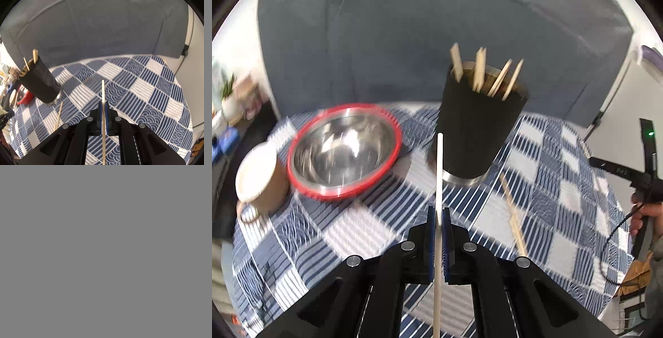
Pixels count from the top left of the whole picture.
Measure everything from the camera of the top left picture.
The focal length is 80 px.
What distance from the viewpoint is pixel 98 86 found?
27.5 cm

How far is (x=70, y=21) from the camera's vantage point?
0.204 metres

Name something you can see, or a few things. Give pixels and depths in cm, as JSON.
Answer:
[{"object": "blue-and-white checked cloth", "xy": [140, 89], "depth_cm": 24.3}, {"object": "cup", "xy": [38, 82], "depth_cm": 17.3}]

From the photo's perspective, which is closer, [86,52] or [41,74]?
[41,74]

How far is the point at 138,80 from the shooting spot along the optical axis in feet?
0.868

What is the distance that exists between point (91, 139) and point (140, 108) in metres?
0.166

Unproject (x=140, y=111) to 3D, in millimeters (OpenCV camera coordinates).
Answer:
(114, 79, 200)

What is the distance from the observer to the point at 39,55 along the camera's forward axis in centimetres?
30.2

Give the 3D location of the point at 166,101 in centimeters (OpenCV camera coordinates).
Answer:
(22.3, 5.7, 19.8)

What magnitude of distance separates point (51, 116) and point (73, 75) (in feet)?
0.629

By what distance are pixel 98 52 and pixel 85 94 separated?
199 millimetres

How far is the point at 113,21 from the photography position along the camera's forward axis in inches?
8.49

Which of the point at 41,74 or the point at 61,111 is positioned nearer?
the point at 41,74

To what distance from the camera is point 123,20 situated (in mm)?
209

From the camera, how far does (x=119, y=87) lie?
26.0cm

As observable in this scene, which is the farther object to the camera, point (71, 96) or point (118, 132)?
point (71, 96)

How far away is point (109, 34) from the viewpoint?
0.858 feet

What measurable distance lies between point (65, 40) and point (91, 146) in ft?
1.282
